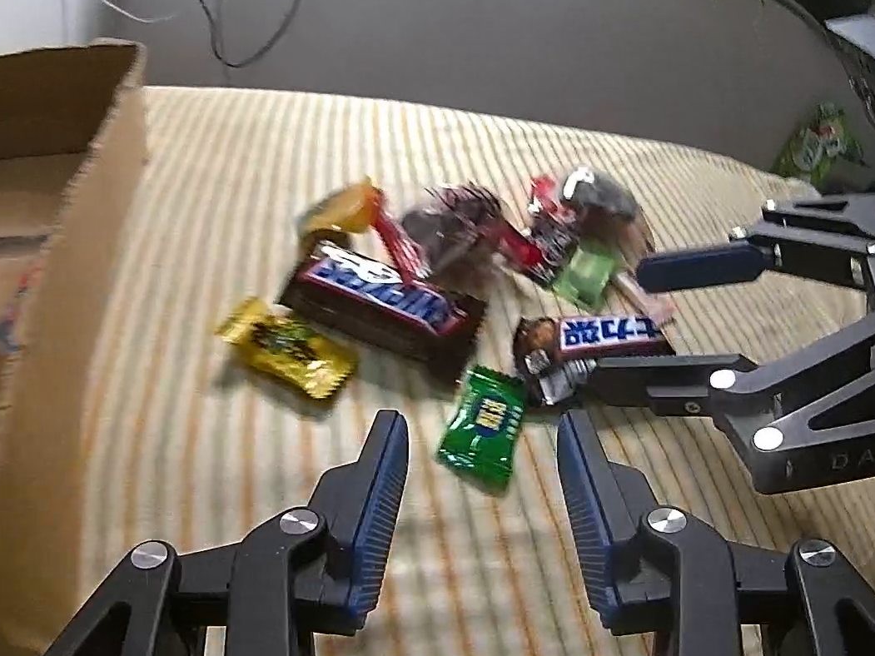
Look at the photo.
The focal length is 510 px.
If every pixel's x is replaced by image width minus x, does the green candy at (484, 425) then sit to the right or left of the yellow candy at (290, 346)?
Answer:
left
Which direction, right or left, would you tug the cardboard box at (69, 272) to get it farther from the middle of the image?
Answer:
left
Is the yellow candy at (290, 346) closer to the image's left edge than to its right edge?
Answer:
yes
